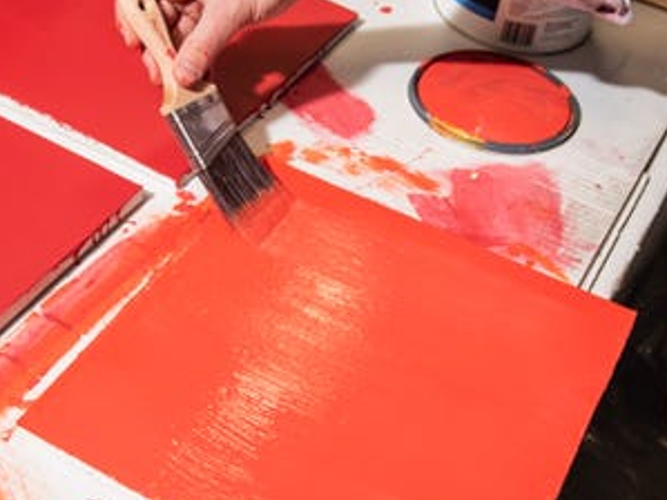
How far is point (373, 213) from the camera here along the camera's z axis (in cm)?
75

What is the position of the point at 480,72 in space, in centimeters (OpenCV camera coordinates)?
(15, -18, 95)

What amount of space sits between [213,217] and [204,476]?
0.77 feet

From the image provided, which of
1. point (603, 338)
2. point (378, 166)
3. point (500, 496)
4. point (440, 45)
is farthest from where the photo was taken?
point (440, 45)

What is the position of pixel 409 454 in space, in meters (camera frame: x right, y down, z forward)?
(0.05, 0.14, 0.60)

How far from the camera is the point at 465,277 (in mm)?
710

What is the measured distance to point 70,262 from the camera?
27.9 inches

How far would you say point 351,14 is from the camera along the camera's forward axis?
0.99m

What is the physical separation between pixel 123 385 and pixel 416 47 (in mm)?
531

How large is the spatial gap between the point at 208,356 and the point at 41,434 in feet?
0.40

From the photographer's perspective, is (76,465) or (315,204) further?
(315,204)

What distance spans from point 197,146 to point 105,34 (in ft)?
0.85

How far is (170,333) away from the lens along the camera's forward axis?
64 cm

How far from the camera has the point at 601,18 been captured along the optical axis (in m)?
1.05

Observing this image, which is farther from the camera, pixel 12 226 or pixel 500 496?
pixel 12 226

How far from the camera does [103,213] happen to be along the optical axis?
73 cm

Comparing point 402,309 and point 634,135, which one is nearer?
point 402,309

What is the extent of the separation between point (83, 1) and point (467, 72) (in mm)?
395

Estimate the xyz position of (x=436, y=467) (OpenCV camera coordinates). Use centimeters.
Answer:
(7, 14, 59)

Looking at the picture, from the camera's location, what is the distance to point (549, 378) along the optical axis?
2.15 ft

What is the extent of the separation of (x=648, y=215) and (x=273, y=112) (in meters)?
0.36

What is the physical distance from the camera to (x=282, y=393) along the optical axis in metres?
0.62

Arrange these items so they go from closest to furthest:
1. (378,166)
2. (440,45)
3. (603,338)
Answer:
(603,338)
(378,166)
(440,45)
